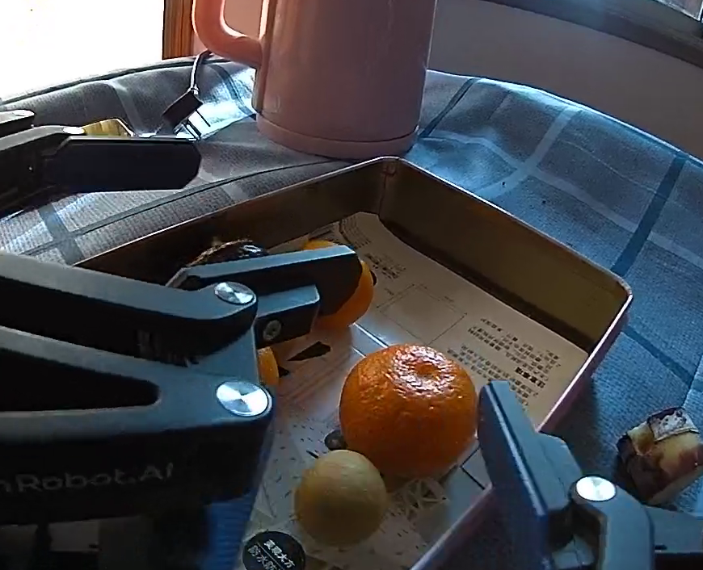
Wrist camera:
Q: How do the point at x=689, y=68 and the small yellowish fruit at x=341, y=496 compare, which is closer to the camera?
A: small yellowish fruit at x=341, y=496
